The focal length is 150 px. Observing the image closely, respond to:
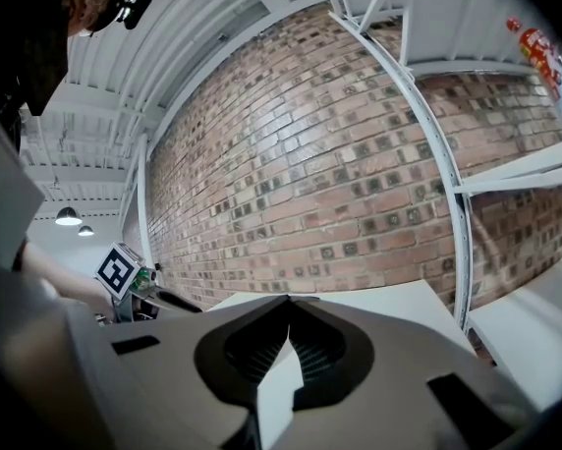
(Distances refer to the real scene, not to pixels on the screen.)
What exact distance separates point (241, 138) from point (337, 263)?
71.7 cm

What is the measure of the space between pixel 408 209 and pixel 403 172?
0.383 feet

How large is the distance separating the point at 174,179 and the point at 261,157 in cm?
94.9

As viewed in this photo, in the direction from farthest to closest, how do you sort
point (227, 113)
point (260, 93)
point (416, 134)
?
point (227, 113), point (260, 93), point (416, 134)

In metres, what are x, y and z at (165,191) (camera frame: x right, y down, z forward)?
(-1.105, -0.317, 1.209)

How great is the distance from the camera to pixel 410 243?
36.5 centimetres

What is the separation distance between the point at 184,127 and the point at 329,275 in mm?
1494

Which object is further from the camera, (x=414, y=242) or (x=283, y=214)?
(x=283, y=214)

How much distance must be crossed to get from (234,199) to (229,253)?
285 mm

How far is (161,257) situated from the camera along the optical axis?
1.414 metres

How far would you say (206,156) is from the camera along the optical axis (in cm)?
82.0

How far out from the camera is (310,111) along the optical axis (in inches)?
19.06

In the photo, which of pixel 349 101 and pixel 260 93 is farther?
pixel 260 93

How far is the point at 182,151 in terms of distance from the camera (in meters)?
1.001

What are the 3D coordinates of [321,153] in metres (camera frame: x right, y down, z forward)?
(0.143, -0.253, 0.483)

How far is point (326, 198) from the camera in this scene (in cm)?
49.0

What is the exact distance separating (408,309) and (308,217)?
0.414 m

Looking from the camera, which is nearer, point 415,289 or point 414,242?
point 415,289

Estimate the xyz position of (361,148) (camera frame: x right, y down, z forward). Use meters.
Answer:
(0.261, -0.250, 0.415)

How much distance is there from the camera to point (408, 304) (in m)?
0.283

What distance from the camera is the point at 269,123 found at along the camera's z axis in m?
0.579

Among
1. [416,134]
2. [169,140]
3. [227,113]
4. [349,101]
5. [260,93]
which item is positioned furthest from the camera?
[169,140]

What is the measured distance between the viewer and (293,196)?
0.552 meters
